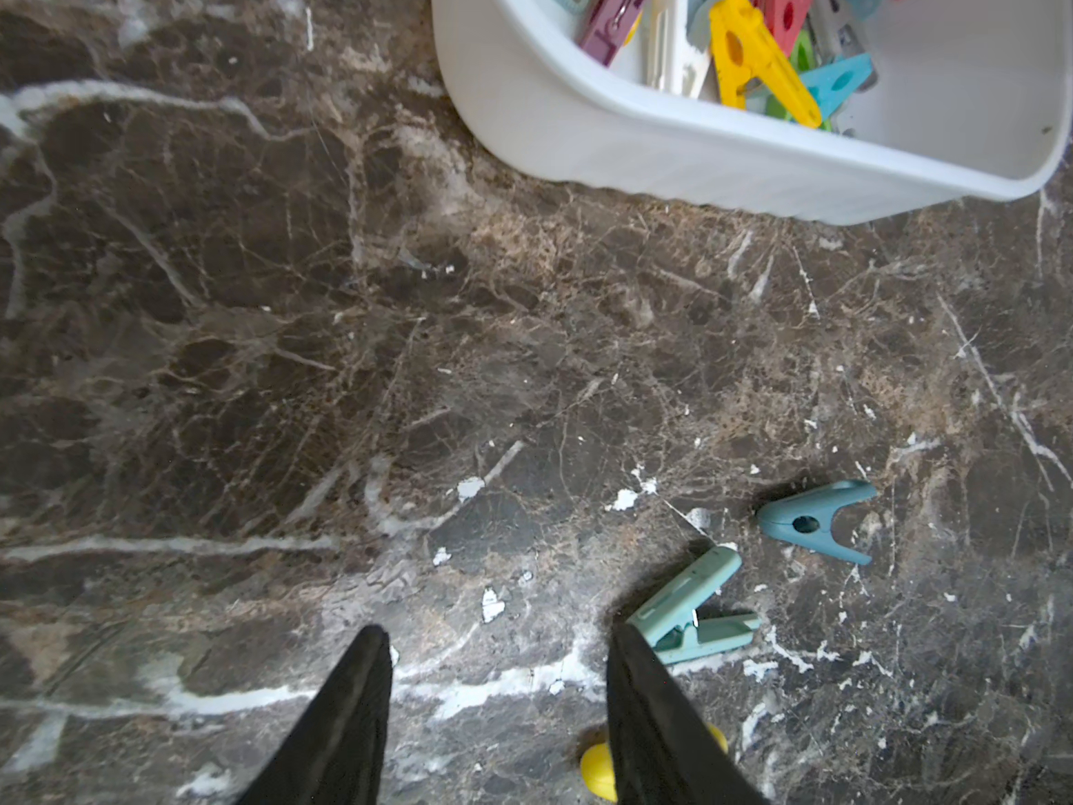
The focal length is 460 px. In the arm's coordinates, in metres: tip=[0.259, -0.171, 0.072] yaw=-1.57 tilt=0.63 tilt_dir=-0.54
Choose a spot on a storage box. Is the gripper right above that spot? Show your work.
Storage box: pixel (965, 116)
Going straight down, the gripper lands at: (430, 565)
Gap right in the picture ≈ 0.221 m
Gap up in the picture ≈ 0.167 m
Picture right, in the arm's axes = (cos(yaw), sin(yaw)) = (cos(-1.57), sin(-1.57)) = (0.001, -1.000)
Picture up, in the arm's axes = (-sin(yaw), cos(yaw)) = (1.000, 0.001)
Move = gap right × picture right + gap up × picture up = 0.221 × (0.001, -1.000) + 0.167 × (1.000, 0.001) = (0.167, -0.221) m
Goal = tip + move = (0.259, -0.171) + (0.167, -0.221) = (0.426, -0.392) m
Length of the move = √(0.167² + (-0.221)²) = 0.277 m
Lined up (within 0.02 m)? 0.277 ≥ 0.02, so no
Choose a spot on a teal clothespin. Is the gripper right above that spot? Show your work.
Teal clothespin: pixel (684, 639)
Going straight down, the gripper lands at: (430, 565)
Gap right in the picture ≈ 0.092 m
Gap up in the picture ≈ -0.031 m
Picture right, in the arm's axes = (cos(yaw), sin(yaw)) = (cos(-1.57), sin(-1.57)) = (0.001, -1.000)
Picture up, in the arm's axes = (-sin(yaw), cos(yaw)) = (1.000, 0.001)
Move = gap right × picture right + gap up × picture up = 0.092 × (0.001, -1.000) + (-0.031) × (1.000, 0.001) = (-0.031, -0.092) m
Goal = tip + move = (0.259, -0.171) + (-0.031, -0.092) = (0.228, -0.263) m
Length of the move = √((-0.031)² + (-0.092)²) = 0.097 m
Lined up (within 0.02 m)? 0.097 ≥ 0.02, so no
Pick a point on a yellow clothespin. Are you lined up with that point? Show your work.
Yellow clothespin: pixel (748, 56)
Going straight down, the gripper lands at: (430, 565)
Gap right in the picture ≈ 0.108 m
Gap up in the picture ≈ 0.169 m
Picture right, in the arm's axes = (cos(yaw), sin(yaw)) = (cos(-1.57), sin(-1.57)) = (0.001, -1.000)
Picture up, in the arm's axes = (-sin(yaw), cos(yaw)) = (1.000, 0.001)
Move = gap right × picture right + gap up × picture up = 0.108 × (0.001, -1.000) + 0.169 × (1.000, 0.001) = (0.169, -0.108) m
Goal = tip + move = (0.259, -0.171) + (0.169, -0.108) = (0.428, -0.279) m
Length of the move = √(0.169² + (-0.108)²) = 0.201 m
Lined up (within 0.02 m)? 0.201 ≥ 0.02, so no
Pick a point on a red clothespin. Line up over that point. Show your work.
Red clothespin: pixel (785, 16)
Going straight down, the gripper lands at: (430, 565)
Gap right in the picture ≈ 0.132 m
Gap up in the picture ≈ 0.193 m
Picture right, in the arm's axes = (cos(yaw), sin(yaw)) = (cos(-1.57), sin(-1.57)) = (0.001, -1.000)
Picture up, in the arm's axes = (-sin(yaw), cos(yaw)) = (1.000, 0.001)
Move = gap right × picture right + gap up × picture up = 0.132 × (0.001, -1.000) + 0.193 × (1.000, 0.001) = (0.193, -0.132) m
Goal = tip + move = (0.259, -0.171) + (0.193, -0.132) = (0.452, -0.303) m
Length of the move = √(0.193² + (-0.132)²) = 0.234 m
Lined up before moving (within 0.02 m)? 0.234 ≥ 0.02, so no
